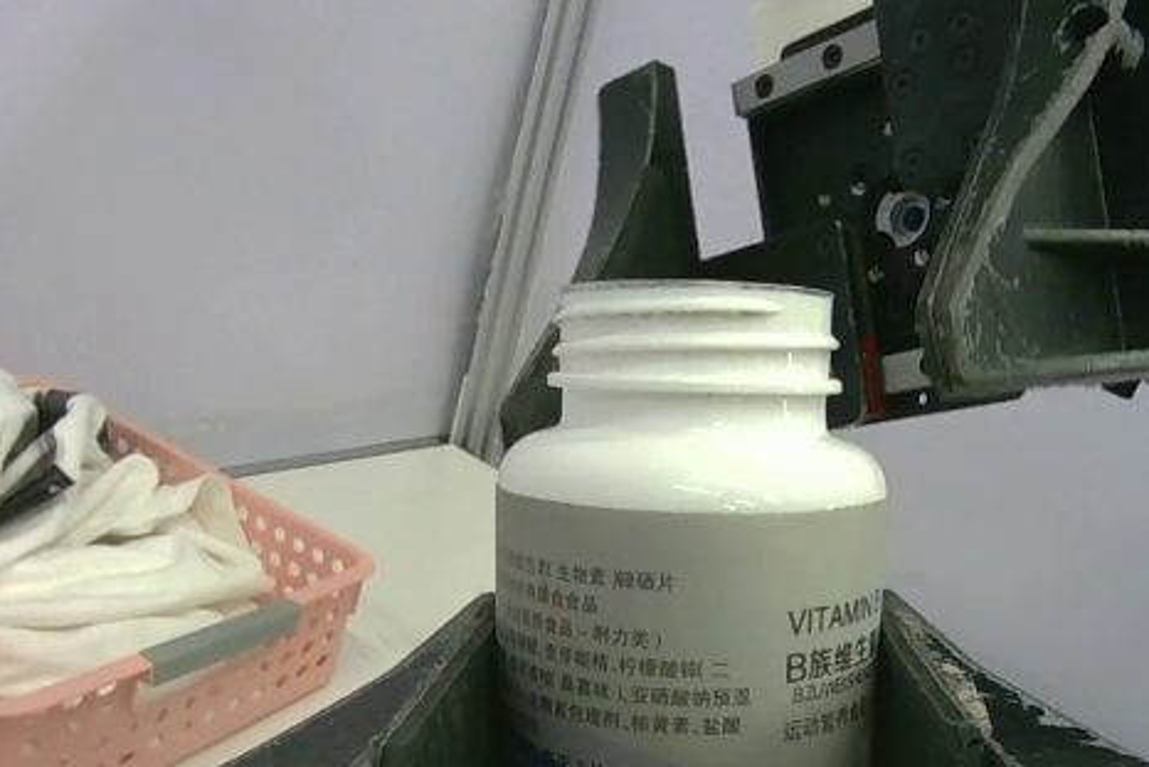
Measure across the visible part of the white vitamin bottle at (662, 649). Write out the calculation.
True span ≈ 4.4 cm
Opposite edges: (504, 649), (874, 649)
Span in pixels = 874 - 504 = 370 px
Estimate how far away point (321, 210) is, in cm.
75.1
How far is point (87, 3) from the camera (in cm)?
55.7
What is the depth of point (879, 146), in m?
0.24
